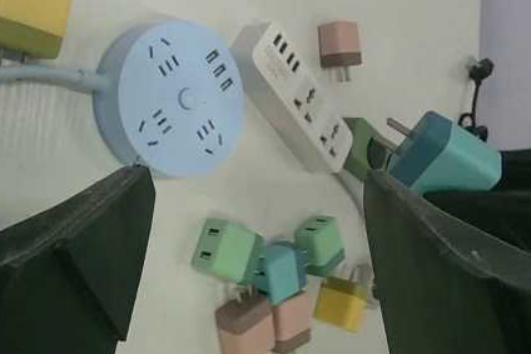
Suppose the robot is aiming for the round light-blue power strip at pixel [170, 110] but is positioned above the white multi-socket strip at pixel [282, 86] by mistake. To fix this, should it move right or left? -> left
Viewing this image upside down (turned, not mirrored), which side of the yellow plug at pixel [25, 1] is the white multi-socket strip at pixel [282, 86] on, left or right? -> left
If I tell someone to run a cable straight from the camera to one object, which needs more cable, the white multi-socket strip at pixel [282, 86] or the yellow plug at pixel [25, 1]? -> the white multi-socket strip
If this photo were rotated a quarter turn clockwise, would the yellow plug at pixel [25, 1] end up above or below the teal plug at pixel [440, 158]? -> above
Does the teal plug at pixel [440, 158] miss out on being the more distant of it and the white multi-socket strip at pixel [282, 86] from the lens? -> yes
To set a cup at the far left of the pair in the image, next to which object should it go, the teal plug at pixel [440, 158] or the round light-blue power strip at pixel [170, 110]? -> the round light-blue power strip
